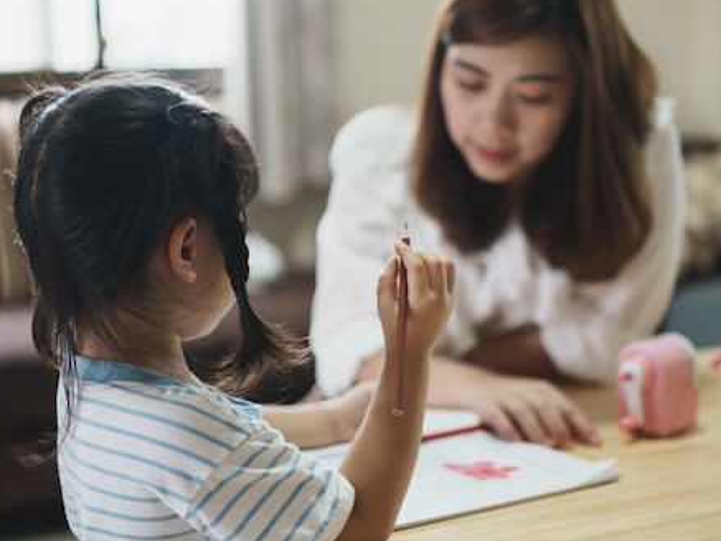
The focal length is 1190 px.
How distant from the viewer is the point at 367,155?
5.64 ft

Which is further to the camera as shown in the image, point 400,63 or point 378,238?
point 400,63

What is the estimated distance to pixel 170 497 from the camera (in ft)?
2.87

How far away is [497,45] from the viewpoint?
151cm

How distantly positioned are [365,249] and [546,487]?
617 millimetres

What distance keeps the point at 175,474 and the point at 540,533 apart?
328 mm

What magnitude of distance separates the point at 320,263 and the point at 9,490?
1.18 m

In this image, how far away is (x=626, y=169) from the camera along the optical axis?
1.63 metres

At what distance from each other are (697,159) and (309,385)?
1.57m

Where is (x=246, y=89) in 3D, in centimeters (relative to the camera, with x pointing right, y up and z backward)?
(-34, 55, -360)

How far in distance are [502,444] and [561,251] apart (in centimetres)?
45

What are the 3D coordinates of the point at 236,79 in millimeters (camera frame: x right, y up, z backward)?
(-376, 579, -3615)

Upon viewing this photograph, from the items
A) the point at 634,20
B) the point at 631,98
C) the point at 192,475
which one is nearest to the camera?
the point at 192,475

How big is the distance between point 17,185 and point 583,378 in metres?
0.87

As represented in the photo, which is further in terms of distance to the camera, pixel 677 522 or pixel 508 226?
pixel 508 226

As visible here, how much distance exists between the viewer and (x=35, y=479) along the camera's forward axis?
250cm

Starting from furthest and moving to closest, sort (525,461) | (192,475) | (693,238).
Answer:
(693,238) > (525,461) > (192,475)

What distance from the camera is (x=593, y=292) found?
170 centimetres

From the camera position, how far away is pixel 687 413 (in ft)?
4.30

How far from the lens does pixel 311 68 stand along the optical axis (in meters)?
3.55

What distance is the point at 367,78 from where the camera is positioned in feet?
12.2

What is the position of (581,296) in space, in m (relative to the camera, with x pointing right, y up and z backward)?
(0.32, -0.04, -1.70)
